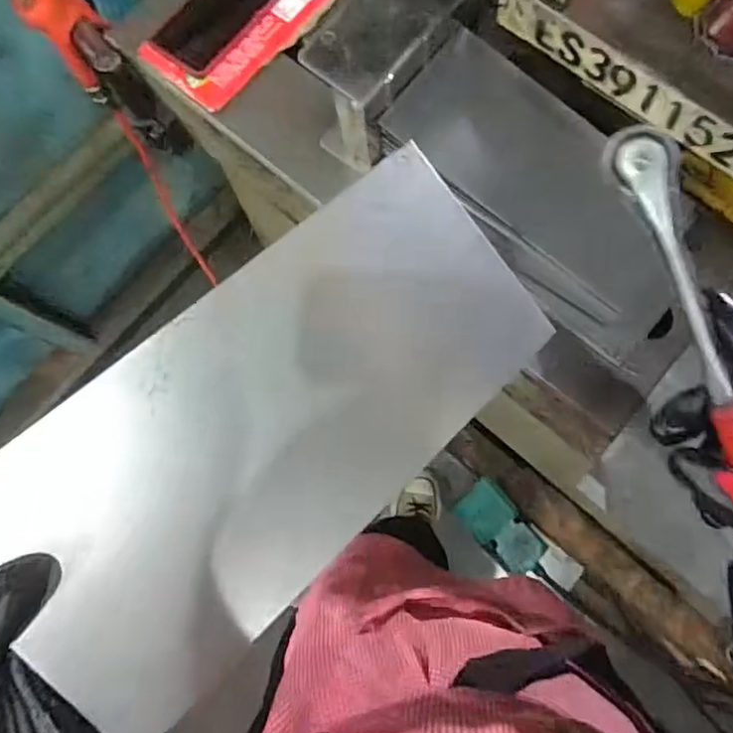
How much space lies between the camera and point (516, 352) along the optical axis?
304mm

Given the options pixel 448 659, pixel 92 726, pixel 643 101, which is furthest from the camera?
pixel 643 101

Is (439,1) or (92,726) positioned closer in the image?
(92,726)

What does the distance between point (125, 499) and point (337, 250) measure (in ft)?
0.432

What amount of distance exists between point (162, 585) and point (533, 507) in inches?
42.90

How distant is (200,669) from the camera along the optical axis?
0.257 metres

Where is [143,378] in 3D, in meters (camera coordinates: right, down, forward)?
(-0.088, 0.004, 0.256)

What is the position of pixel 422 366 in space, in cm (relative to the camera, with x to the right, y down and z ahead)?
(2.7, -0.1, 28.6)

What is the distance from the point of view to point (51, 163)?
3.647 ft

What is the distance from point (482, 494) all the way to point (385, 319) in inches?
41.35

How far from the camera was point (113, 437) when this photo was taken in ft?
0.831

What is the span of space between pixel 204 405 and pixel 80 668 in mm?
104

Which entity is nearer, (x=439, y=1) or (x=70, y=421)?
(x=70, y=421)

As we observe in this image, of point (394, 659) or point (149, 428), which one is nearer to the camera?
point (149, 428)

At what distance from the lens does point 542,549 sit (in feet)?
4.049

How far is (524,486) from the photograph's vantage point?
1.251 meters

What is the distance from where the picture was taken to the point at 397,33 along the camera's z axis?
482mm

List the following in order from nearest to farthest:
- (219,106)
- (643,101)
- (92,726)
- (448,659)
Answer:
(92,726), (448,659), (643,101), (219,106)

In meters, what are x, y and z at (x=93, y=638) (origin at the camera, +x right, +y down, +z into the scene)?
(-0.101, 0.101, 0.248)

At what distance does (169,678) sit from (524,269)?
42.0 centimetres

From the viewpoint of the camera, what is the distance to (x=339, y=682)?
417 millimetres

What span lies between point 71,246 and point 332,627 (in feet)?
3.356

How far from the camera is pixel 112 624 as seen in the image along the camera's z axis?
9.89 inches
